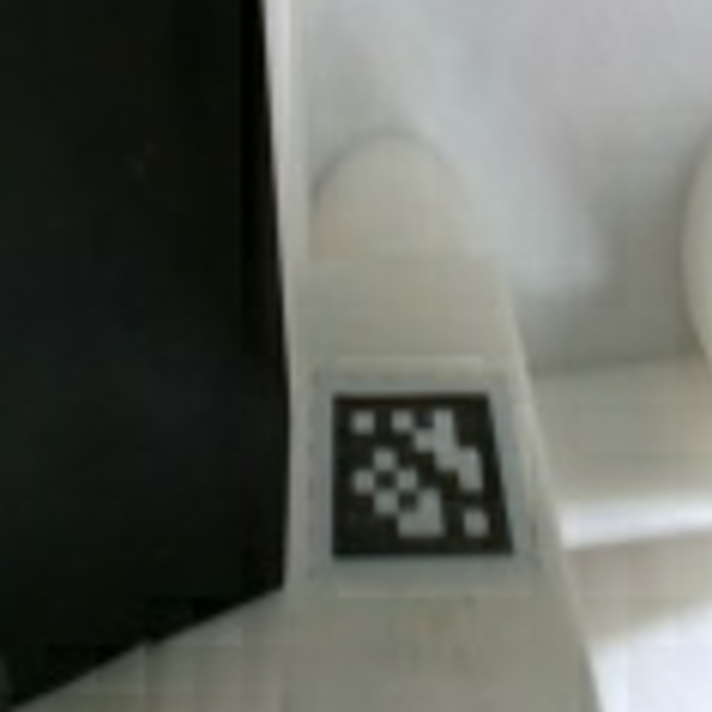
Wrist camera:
Camera-to-white tagged post at x=413, y=431 range?
[1] 6 centimetres
[2] 3 centimetres
[3] 12 centimetres
[3] 12 centimetres
the depth at the spot at pixel x=401, y=654?
[1] 18 centimetres
[2] 10 centimetres
[2] 10 centimetres
I need to know: is the spot at pixel x=534, y=268 over 30 centimetres from the camera?
[1] No
[2] Yes
[1] No
Could you check which is nearer to the camera, the spot at pixel x=87, y=527 or the spot at pixel x=413, y=87?
[1] the spot at pixel x=87, y=527
[2] the spot at pixel x=413, y=87
[2] the spot at pixel x=413, y=87
Distance from the white tagged post at x=413, y=431 to the spot at pixel x=534, y=268?
[1] 13 centimetres
[2] 9 centimetres
[3] 6 centimetres
[3] 6 centimetres
Which one's further back, the spot at pixel x=33, y=298 or the spot at pixel x=352, y=497?
[1] the spot at pixel x=352, y=497
[2] the spot at pixel x=33, y=298
[2] the spot at pixel x=33, y=298
What distance is the spot at pixel x=497, y=117 from the camera at?
[1] 29 centimetres
[2] 17 centimetres
[2] 17 centimetres
Please determine how far apart the spot at pixel x=401, y=654 and the spot at pixel x=413, y=87 are.
[1] 16 centimetres
[2] 8 centimetres
[3] 11 centimetres
[2] 8 centimetres
